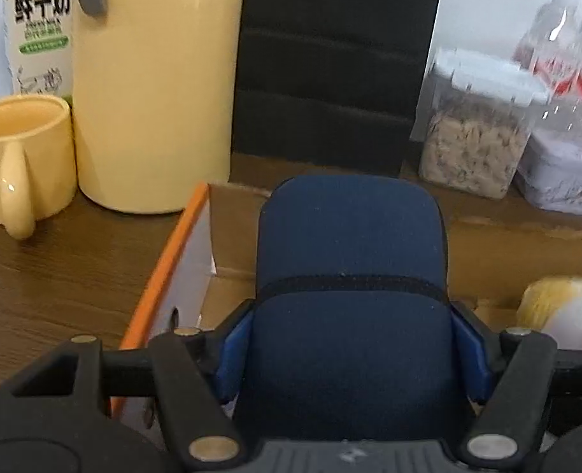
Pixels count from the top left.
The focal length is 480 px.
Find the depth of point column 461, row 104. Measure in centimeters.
41.3 centimeters.
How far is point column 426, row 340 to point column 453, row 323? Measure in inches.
0.5 inches.
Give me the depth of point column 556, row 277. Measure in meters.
0.299 meters.
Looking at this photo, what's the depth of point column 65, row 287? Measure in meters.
0.292 meters.
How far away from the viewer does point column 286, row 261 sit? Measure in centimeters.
14.0 centimeters.
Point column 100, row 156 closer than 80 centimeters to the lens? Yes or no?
Yes.
